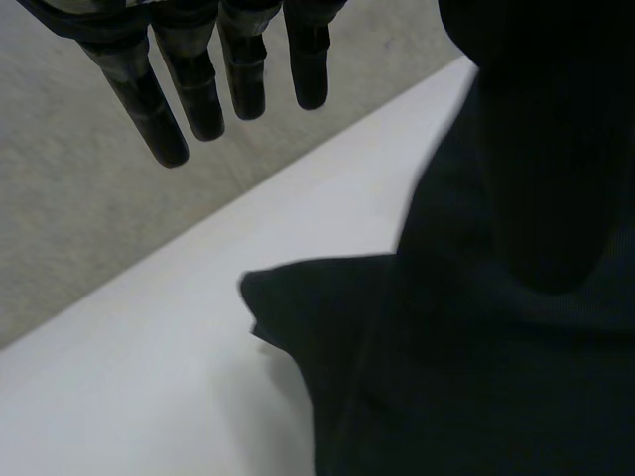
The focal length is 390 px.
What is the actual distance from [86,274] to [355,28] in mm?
664

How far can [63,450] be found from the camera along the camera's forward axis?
1.128 ft

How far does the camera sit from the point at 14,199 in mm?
557

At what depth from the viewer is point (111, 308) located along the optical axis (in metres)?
0.558

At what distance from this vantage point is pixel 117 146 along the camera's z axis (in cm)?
60.5

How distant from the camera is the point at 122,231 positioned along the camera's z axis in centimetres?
64.0

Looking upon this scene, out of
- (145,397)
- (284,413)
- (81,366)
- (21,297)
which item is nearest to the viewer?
(284,413)

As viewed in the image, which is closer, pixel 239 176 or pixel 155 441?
pixel 155 441

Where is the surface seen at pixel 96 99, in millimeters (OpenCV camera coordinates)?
(-331, -212, 576)

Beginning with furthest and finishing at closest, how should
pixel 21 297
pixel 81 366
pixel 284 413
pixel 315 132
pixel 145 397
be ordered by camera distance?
pixel 315 132
pixel 21 297
pixel 81 366
pixel 145 397
pixel 284 413

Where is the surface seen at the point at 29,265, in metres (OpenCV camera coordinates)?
(-0.439, 0.036, 0.586)

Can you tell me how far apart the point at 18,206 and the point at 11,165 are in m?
0.060

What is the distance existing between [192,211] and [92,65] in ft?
0.862

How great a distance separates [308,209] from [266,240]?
0.267ft

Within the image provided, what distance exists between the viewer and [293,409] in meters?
0.292

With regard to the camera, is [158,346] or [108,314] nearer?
[158,346]

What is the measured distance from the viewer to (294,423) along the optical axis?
0.921 ft

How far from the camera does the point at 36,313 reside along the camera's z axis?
0.606m

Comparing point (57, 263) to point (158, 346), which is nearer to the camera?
point (158, 346)

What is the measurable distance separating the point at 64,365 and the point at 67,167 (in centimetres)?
29.2

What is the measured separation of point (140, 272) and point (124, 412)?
309mm

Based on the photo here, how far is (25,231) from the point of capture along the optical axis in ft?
1.878

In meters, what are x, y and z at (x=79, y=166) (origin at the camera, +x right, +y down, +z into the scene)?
(-0.362, -0.114, 0.587)
